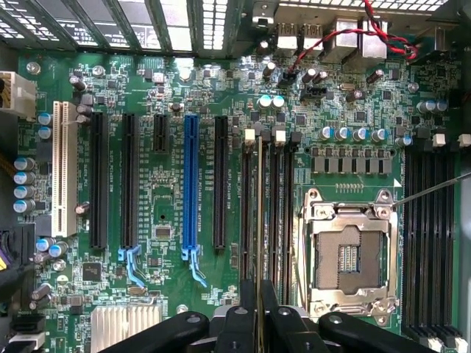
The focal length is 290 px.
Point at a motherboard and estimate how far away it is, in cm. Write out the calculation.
Location: (180, 178)
Opposite edges: (16, 201), (453, 208)
Apparent size = √((453 − 16)² + (208 − 201)²) = 437 px
Actual size ≈ 31.2 cm
Distance = focal length × actual size ÷ apparent size = 290 × 31.2 ÷ 437 = 20.7 cm
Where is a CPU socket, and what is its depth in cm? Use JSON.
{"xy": [352, 277], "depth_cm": 21.4}
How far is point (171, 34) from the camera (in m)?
0.176
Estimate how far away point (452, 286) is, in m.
0.222
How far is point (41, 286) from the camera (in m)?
0.192
